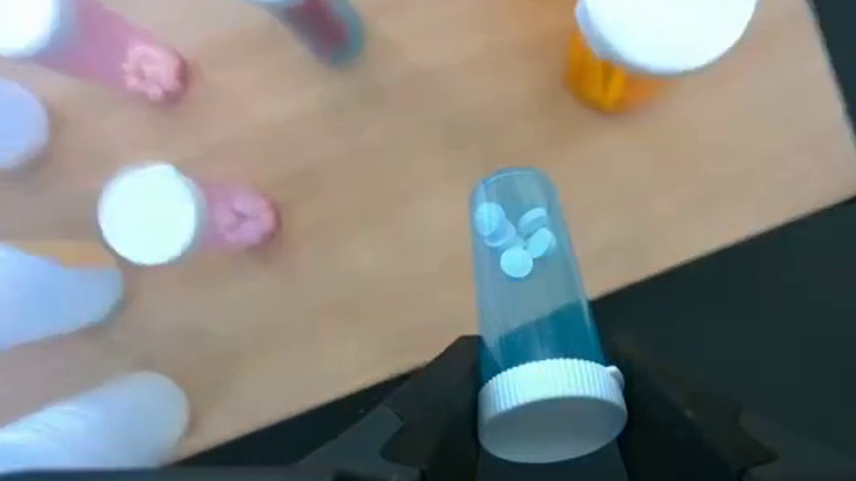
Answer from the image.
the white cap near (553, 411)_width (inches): 0.9
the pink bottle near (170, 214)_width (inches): 0.9
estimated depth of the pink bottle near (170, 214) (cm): 13.9
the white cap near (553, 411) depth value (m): 0.084
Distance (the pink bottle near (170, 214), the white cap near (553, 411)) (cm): 11.6
